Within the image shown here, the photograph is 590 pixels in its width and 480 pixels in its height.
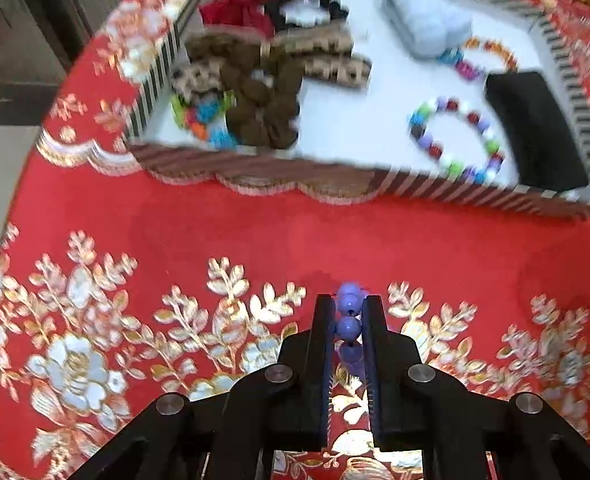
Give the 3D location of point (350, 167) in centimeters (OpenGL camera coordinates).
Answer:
(2.9, 3.8, -17.9)

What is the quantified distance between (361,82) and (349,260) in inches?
4.80

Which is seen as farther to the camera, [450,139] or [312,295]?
[450,139]

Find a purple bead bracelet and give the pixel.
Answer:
[349, 327]

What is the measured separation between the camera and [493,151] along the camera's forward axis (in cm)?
21.4

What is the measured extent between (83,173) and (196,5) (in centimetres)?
15.5

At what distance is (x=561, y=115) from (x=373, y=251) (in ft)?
0.582

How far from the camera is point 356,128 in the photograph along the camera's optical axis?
223 millimetres

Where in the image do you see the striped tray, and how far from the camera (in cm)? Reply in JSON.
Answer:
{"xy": [350, 185], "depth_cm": 20.1}

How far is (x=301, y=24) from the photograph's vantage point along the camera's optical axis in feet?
0.767

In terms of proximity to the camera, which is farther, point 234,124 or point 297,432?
point 234,124

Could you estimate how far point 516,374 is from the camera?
7.09 inches

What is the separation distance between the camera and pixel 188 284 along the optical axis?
7.74 inches

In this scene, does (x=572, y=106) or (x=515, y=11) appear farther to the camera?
(x=515, y=11)

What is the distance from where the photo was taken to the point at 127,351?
0.609ft

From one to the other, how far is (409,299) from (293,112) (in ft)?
0.431

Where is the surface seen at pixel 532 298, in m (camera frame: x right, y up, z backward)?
(0.157, -0.041, -0.194)

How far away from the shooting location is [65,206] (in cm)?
20.7

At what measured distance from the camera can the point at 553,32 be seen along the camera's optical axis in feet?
0.741
